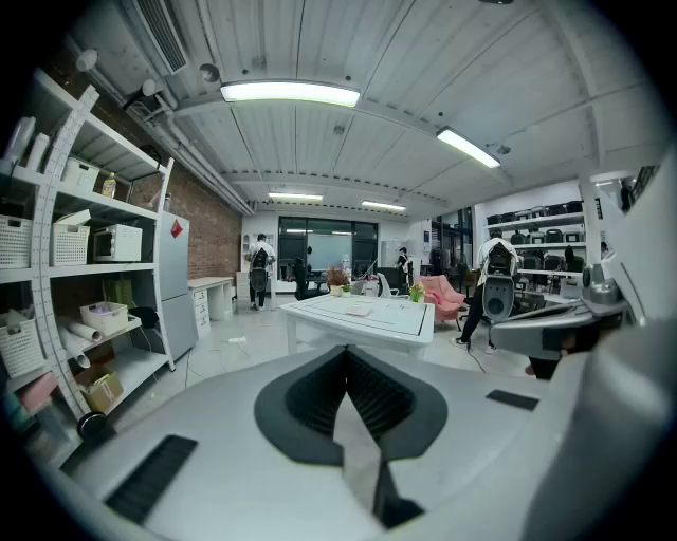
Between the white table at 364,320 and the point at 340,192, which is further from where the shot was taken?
The point at 340,192.
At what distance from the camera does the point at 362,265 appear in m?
4.79 metres.
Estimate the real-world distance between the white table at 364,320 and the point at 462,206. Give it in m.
4.42 metres.
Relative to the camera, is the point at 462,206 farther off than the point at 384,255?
No.
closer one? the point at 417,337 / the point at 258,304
The point at 417,337.
